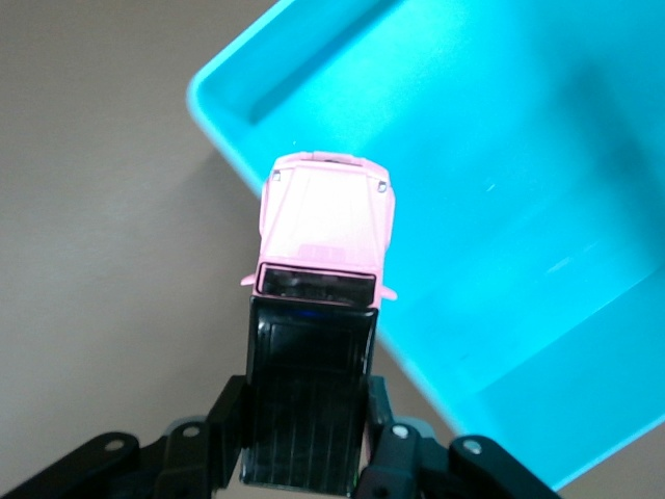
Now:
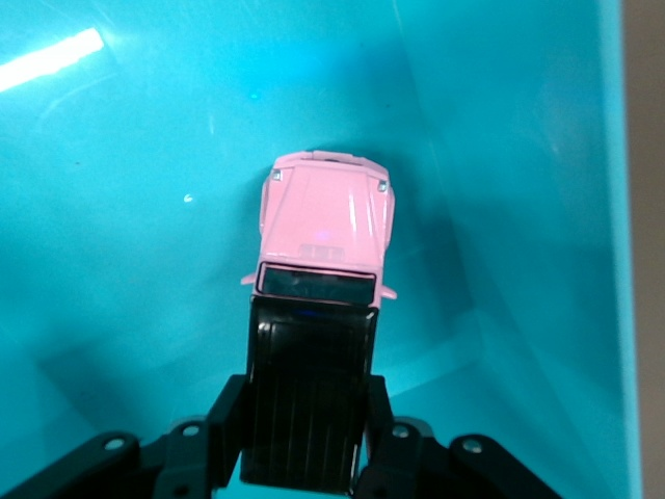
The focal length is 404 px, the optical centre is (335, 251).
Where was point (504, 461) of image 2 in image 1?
on the gripper
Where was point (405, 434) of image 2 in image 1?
on the gripper
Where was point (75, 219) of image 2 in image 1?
hidden
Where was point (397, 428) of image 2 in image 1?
on the gripper
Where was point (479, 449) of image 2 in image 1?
on the gripper
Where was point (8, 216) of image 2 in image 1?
hidden
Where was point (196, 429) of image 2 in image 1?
on the gripper
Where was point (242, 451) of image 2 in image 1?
on the gripper
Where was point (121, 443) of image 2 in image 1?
on the gripper
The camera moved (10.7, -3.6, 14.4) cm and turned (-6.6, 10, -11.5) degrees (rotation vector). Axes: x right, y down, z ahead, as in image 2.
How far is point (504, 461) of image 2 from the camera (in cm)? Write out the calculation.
Same point in image 1: it moves with the camera, so can't triangulate
Estimated depth ≈ 10.1 cm
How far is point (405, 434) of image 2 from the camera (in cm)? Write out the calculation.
Same point in image 1: it moves with the camera, so can't triangulate
Estimated depth ≈ 11.4 cm
